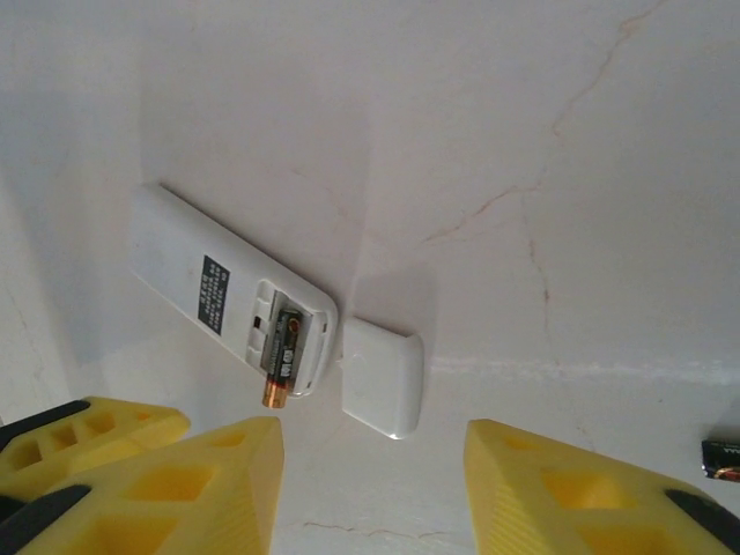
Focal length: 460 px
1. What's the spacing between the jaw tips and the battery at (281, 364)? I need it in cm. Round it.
The fingertips are 11 cm from the battery at (281, 364).
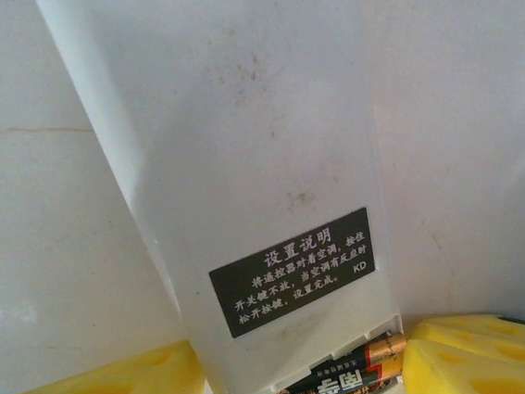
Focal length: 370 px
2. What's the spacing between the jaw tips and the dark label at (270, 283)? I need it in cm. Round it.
The fingertips are 3 cm from the dark label at (270, 283).
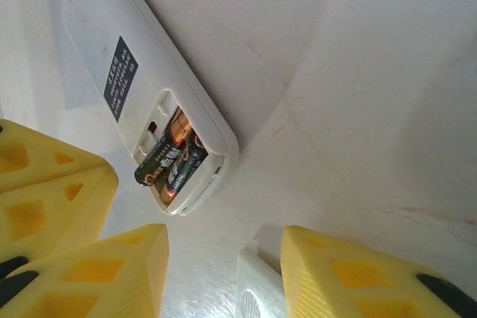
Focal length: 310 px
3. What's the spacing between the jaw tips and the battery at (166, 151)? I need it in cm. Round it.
The fingertips are 4 cm from the battery at (166, 151).
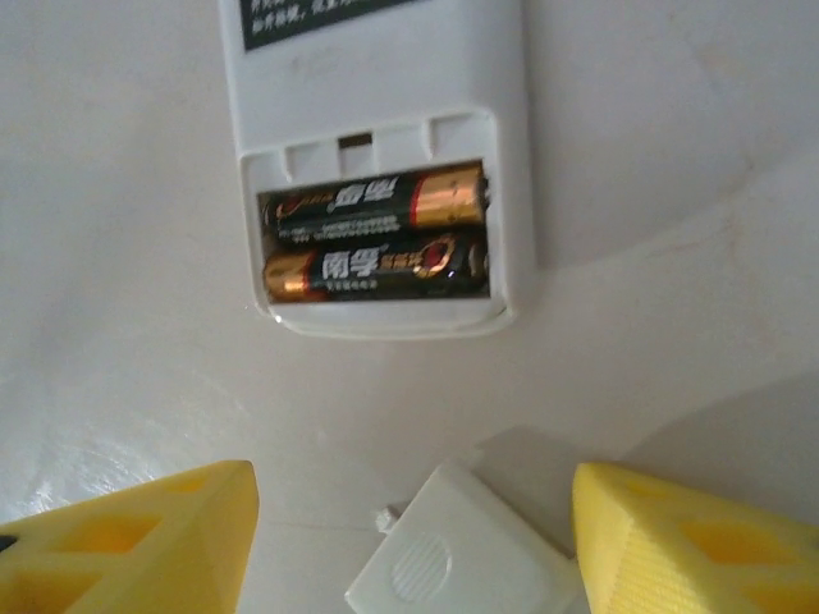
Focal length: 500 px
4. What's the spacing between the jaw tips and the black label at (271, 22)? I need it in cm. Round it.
The fingertips are 9 cm from the black label at (271, 22).
